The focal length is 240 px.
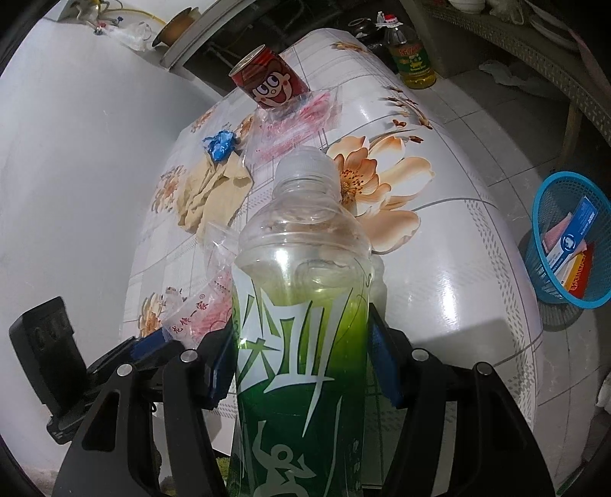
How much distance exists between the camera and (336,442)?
0.215ft

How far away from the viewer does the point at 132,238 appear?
1.570 feet

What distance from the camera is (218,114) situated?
1.582 feet

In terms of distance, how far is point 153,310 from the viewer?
1.011ft

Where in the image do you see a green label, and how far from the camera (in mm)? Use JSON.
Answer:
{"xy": [302, 306], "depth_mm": 80}

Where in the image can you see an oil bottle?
(414,57)

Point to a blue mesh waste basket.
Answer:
(565, 245)

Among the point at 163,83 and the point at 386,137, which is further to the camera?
the point at 163,83

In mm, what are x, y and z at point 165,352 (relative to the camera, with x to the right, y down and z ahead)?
(-98, 71, 136)

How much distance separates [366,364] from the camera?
0.090m

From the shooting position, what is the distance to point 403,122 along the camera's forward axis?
0.504 ft

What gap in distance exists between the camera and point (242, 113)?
37.0cm

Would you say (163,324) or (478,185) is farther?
(163,324)

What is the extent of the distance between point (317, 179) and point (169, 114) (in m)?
0.918

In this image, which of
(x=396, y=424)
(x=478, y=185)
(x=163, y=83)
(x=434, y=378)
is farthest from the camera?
(x=163, y=83)

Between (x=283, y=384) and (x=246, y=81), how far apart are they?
28.3 centimetres

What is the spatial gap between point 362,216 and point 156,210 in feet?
1.608

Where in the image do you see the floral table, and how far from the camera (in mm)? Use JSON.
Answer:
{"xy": [439, 275], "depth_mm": 106}

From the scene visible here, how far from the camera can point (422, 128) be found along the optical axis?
14.8 cm

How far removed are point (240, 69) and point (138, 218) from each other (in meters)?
0.492

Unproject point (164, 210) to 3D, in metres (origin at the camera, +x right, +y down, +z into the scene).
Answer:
(-0.294, -0.091, 0.430)
